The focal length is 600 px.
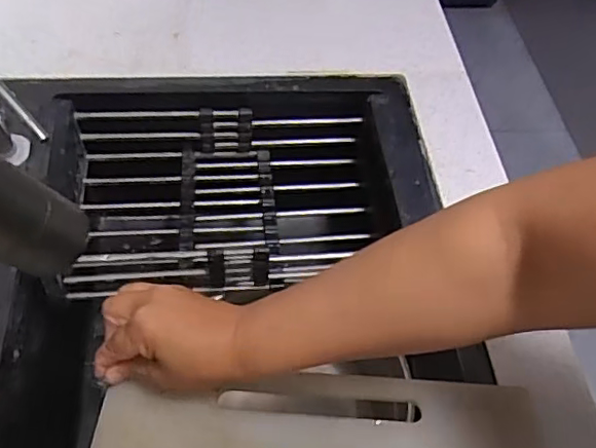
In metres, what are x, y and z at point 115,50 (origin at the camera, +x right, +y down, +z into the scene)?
(-0.204, -0.193, 0.673)

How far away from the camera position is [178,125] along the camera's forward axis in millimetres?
659

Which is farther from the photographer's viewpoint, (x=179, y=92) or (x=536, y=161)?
(x=536, y=161)

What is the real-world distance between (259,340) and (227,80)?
35.5 cm

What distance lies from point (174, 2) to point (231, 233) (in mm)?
302

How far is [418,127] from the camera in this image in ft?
2.116

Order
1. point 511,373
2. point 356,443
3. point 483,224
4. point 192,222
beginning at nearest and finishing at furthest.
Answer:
point 483,224 < point 356,443 < point 511,373 < point 192,222

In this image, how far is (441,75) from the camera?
2.280 ft

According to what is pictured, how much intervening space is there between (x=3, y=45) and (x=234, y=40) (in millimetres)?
253

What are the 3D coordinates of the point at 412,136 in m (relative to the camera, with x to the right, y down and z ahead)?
(0.120, -0.092, 0.633)

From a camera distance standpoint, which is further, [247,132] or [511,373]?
[247,132]

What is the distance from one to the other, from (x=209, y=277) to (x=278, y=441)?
19.3cm

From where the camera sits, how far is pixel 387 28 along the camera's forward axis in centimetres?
73.6

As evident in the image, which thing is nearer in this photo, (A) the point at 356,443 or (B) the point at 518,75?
(A) the point at 356,443

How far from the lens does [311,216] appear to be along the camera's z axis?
66.6cm

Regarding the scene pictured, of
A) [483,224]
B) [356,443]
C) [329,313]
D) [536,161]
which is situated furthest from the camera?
[536,161]

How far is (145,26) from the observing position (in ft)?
2.299

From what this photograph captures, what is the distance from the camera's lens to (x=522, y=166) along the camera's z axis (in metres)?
1.649

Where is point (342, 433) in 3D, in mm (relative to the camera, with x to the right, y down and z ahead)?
(32, 151, 434)

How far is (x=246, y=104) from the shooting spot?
26.04 inches

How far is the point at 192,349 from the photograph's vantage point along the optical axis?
0.406m

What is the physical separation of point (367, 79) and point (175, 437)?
0.441m

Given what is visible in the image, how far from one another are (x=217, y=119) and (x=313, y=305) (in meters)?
0.330
